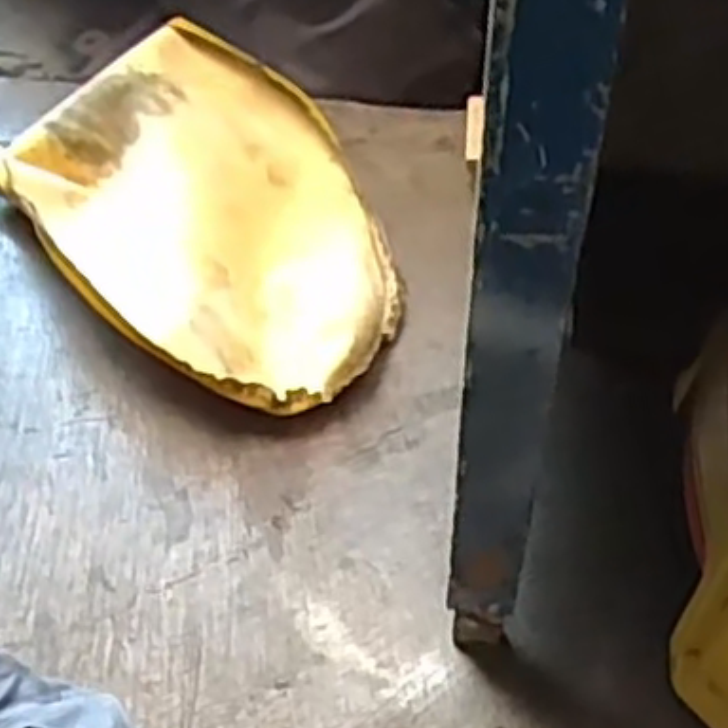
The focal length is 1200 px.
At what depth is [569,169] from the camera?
553 mm

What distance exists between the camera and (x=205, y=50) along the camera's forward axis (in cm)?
128.8

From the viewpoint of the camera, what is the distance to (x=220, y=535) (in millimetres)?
1003

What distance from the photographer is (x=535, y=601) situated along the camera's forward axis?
0.94 m

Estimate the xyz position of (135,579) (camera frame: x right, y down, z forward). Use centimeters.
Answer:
(-19.0, 18.0, 98.0)

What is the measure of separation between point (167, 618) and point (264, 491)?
141mm

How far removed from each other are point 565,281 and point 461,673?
43.1 cm

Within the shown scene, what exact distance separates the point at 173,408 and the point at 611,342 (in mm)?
405

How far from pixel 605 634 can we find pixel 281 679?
0.26 meters

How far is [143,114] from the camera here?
1.22 metres

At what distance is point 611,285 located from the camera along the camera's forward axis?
112.0cm

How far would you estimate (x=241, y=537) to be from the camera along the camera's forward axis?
100.2 centimetres

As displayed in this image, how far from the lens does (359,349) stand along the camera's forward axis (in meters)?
1.09

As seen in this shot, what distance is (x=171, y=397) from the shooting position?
1.09 metres

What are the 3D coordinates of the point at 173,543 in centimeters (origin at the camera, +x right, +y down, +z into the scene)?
(-16.1, 15.3, 100.1)

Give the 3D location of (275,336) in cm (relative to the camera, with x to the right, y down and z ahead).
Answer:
(-7.9, -2.1, 109.3)
